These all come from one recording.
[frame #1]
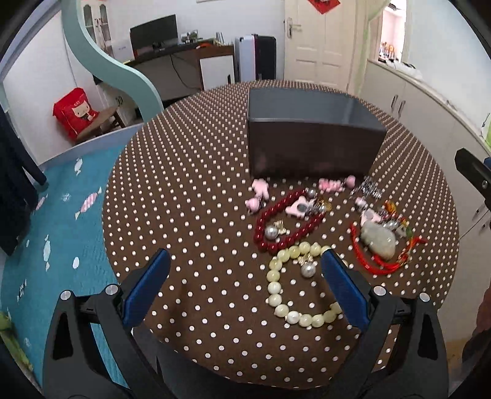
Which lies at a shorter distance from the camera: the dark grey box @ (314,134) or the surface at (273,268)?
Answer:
The surface at (273,268).
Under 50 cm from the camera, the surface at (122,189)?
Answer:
Yes.
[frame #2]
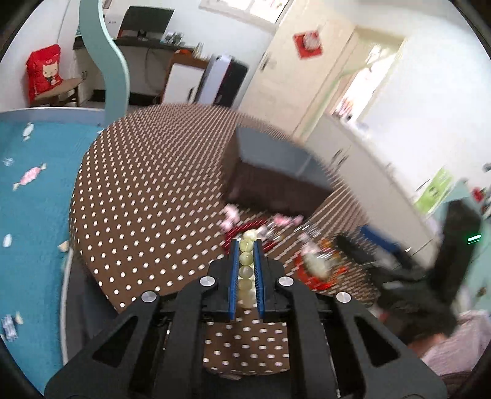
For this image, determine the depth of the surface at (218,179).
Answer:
Approx. 25.3 cm.
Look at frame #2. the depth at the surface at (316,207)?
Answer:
Approx. 27.0 cm.
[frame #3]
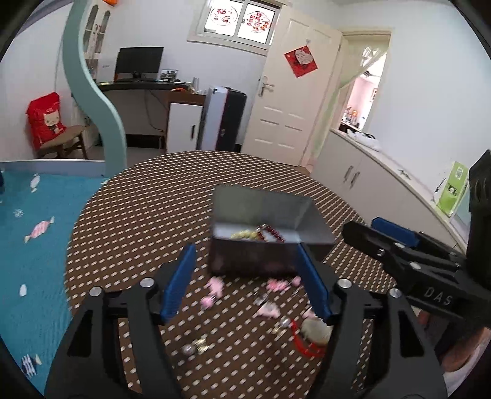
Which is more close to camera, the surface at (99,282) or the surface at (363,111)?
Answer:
The surface at (99,282).
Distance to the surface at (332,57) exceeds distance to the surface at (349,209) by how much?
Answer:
Approx. 121.6 cm.
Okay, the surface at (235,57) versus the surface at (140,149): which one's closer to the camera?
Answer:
The surface at (235,57).
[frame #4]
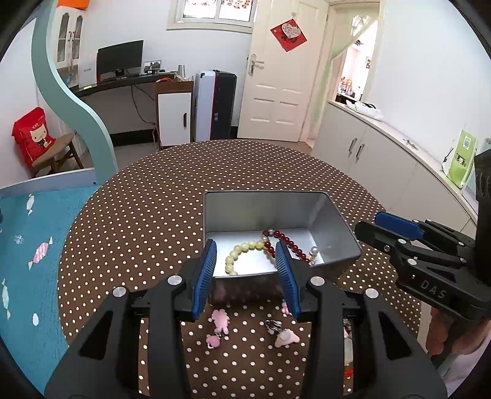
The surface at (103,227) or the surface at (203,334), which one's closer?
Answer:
The surface at (203,334).
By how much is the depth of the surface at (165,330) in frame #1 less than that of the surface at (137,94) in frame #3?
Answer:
150.1 cm.
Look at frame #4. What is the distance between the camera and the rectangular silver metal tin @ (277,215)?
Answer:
Approx. 22.5 cm.
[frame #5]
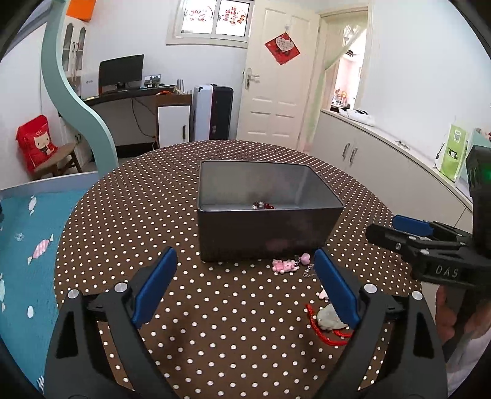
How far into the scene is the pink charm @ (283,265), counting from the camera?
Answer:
Approx. 18.2 cm.
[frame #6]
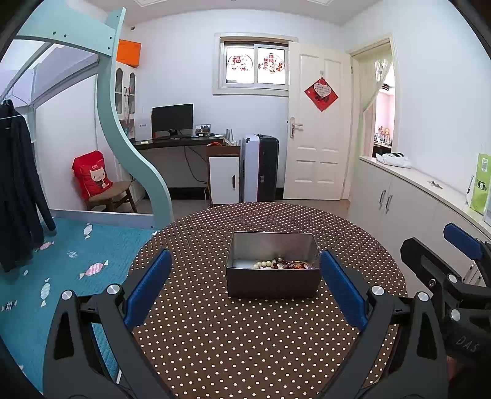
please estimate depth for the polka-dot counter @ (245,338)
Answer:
Approx. 19.9 cm.
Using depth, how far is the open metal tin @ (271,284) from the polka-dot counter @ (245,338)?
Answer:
Approx. 8.7 cm.
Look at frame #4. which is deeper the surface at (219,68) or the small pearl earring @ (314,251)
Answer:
The surface at (219,68).
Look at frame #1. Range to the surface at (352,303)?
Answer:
Approx. 6.7 cm.
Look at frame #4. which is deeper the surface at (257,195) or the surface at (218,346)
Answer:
The surface at (257,195).
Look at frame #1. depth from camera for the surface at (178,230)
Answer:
Approx. 16.2 cm.
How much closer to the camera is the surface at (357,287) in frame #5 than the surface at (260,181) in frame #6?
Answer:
180.9 cm.
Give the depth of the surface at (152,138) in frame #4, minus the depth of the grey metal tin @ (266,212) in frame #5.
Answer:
174.4 cm.
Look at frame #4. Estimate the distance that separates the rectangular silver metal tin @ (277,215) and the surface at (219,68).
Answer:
Approx. 198.7 cm.
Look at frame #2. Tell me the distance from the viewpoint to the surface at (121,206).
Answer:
Approx. 15.9 cm.
